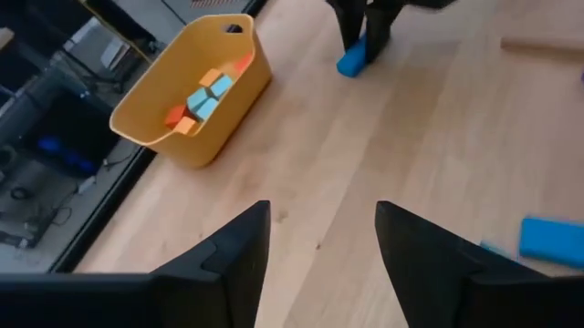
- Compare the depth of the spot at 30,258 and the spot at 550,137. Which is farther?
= spot at 30,258
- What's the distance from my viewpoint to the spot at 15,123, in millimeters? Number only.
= 1951
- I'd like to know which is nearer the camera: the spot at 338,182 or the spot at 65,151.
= spot at 338,182
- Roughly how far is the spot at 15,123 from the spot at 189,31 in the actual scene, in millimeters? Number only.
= 2288
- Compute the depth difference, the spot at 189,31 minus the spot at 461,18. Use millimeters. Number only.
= 97
